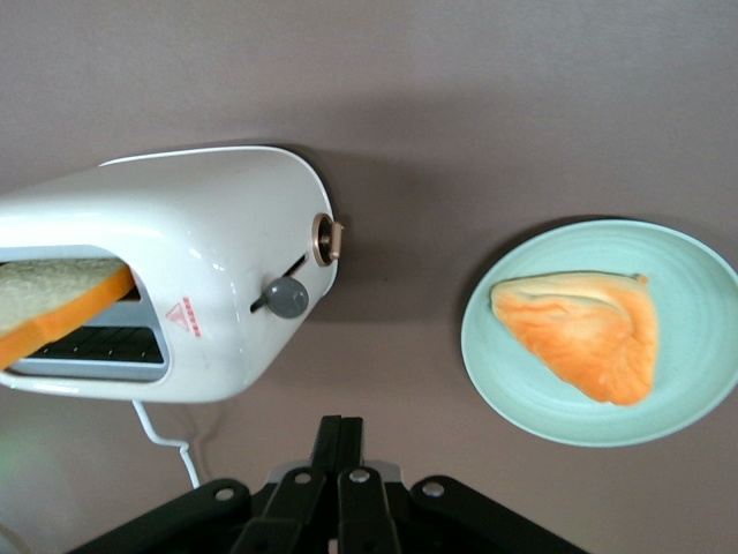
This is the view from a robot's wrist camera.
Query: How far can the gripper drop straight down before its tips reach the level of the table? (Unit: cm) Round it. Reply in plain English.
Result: The fingertips are 22 cm off the table.
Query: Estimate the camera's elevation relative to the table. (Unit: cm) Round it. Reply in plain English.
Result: The lens's height over the table is 33 cm.
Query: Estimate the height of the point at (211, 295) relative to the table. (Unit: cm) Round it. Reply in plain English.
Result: Relative to the table, the height of the point at (211, 295) is 16 cm.
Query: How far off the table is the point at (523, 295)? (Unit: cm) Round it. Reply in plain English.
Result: Relative to the table, the height of the point at (523, 295) is 3 cm.
